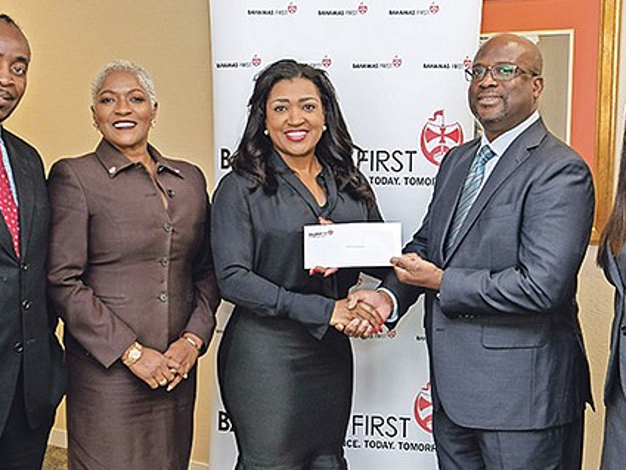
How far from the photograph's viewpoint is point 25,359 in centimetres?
235

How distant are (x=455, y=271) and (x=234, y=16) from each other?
127cm

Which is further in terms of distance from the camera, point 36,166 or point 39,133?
point 39,133

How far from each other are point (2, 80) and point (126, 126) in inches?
15.5

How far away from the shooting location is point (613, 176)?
340 centimetres

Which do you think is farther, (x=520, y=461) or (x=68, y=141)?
(x=68, y=141)

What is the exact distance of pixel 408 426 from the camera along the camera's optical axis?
10.4ft

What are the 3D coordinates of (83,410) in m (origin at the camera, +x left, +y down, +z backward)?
(0.65, 0.50, -2.59)

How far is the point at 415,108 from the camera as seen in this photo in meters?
3.09

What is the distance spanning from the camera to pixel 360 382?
3.19 meters

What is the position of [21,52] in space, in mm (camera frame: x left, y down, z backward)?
(737, -461, -2327)

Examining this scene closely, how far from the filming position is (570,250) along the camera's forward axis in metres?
2.30

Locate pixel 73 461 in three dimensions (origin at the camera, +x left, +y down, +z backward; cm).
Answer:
(69, 65, -262)

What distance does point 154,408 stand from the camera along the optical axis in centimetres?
261

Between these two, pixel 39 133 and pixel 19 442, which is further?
pixel 39 133

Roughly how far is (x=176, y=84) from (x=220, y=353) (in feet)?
7.20

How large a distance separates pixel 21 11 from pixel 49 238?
2949 mm

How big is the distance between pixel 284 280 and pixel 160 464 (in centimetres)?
64

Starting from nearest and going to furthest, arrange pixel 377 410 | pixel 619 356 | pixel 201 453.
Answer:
pixel 619 356
pixel 377 410
pixel 201 453

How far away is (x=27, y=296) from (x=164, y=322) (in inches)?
16.5

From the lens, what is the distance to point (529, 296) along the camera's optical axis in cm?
229

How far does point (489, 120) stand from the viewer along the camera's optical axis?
2444mm

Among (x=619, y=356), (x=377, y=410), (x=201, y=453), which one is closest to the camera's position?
(x=619, y=356)
